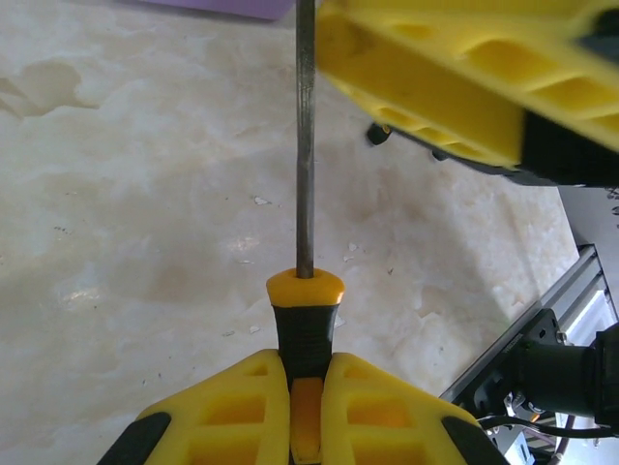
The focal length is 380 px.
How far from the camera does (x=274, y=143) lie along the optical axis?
26.3cm

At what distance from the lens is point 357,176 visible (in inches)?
11.99

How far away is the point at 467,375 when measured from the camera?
343mm

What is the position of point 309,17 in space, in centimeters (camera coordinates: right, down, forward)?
(0.1, -4.3, 7.6)

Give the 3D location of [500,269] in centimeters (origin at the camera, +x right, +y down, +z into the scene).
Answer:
(21.3, 3.7, 40.8)

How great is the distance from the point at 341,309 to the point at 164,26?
0.708ft

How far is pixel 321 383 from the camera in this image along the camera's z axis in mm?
82

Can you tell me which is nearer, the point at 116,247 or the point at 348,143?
the point at 116,247

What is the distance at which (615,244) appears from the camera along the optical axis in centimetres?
55.9

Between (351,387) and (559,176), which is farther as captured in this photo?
(559,176)

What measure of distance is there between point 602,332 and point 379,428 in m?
0.372

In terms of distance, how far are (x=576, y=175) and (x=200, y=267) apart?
179mm

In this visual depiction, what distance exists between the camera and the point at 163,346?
0.649 feet

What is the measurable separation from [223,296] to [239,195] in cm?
6.4

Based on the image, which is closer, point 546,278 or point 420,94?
point 420,94

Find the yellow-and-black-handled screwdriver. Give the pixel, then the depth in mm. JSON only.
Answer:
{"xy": [305, 329], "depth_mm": 81}

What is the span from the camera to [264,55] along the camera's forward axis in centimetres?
27.2

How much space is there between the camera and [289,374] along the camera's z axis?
0.082 metres
